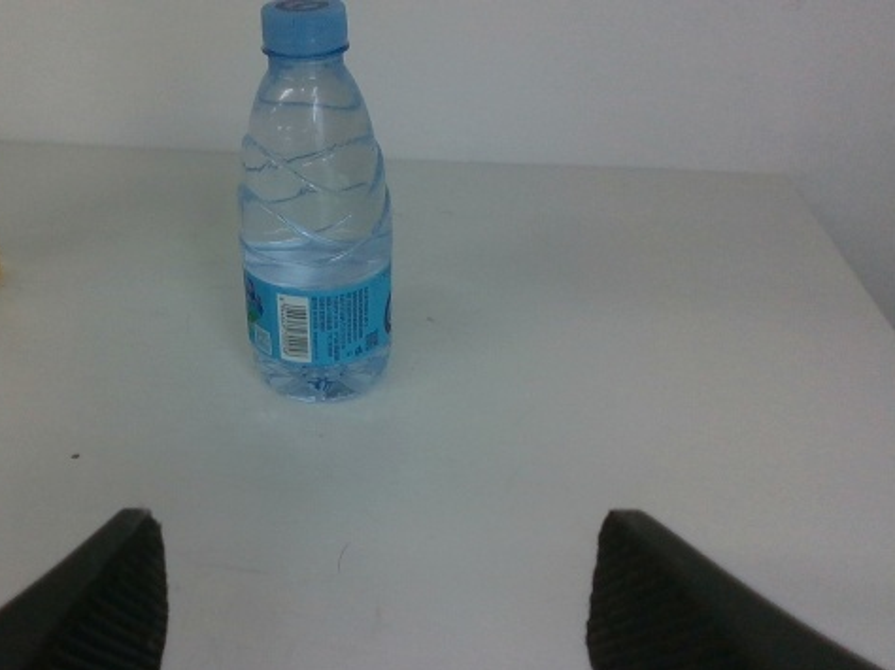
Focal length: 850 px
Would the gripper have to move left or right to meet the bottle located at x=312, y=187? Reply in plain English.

Hmm, left.

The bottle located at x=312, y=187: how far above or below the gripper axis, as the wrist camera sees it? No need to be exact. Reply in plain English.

Offset is 0.01 metres up.

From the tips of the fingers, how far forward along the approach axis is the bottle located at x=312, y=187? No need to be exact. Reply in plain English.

About 0.23 metres along the axis.

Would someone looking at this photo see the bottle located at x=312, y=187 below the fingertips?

No.

